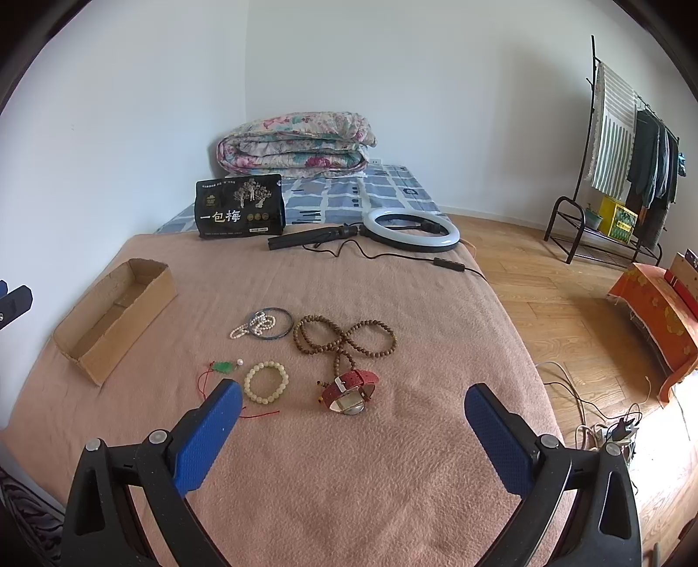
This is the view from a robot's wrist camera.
Q1. Which of the red-strap watch near (349, 391) and the folded quilt near (295, 146) is at the front, depth-wise? Answer in a sentence.
A1. Looking at the red-strap watch near (349, 391) and the folded quilt near (295, 146), the camera sits closer to the red-strap watch.

Q2. Determine whether point (175, 158) or the black snack bag near (240, 207) is closer to the camera. Answer in a sentence.
A2. The nearer to the camera, of point (175, 158) and the black snack bag near (240, 207), is the black snack bag near (240, 207).

Q3. Can you tell me whether the pink blanket near (393, 458) or point (195, 284) is closer to the camera? Answer in a sentence.
A3. Between the pink blanket near (393, 458) and point (195, 284), the lens is nearest to the pink blanket near (393, 458).

Q4. depth of point (337, 199)
Answer in a sentence.
A4. By my estimate, point (337, 199) is 0.905 m from the camera.

Q5. What is the true 3D distance from the red-strap watch near (349, 391) to the pink blanket near (393, 458)? Answer in a sentence.
A5. The direct distance between the red-strap watch near (349, 391) and the pink blanket near (393, 458) works out to 0.089 m.

Q6. is point (190, 394) more distant from the lens than point (401, 318)
A6. No.

Q7. If you measured from the camera, would point (320, 526) or point (486, 223) be closer? Answer in a sentence.
A7. Looking at point (320, 526) and point (486, 223), what sits nearer the lens is point (320, 526).

Q8. Taking depth into account, what's the distance between the folded quilt near (295, 146) and point (401, 318)? Answer in a sentence.
A8. The distance separating the folded quilt near (295, 146) and point (401, 318) is roughly 1.036 m.

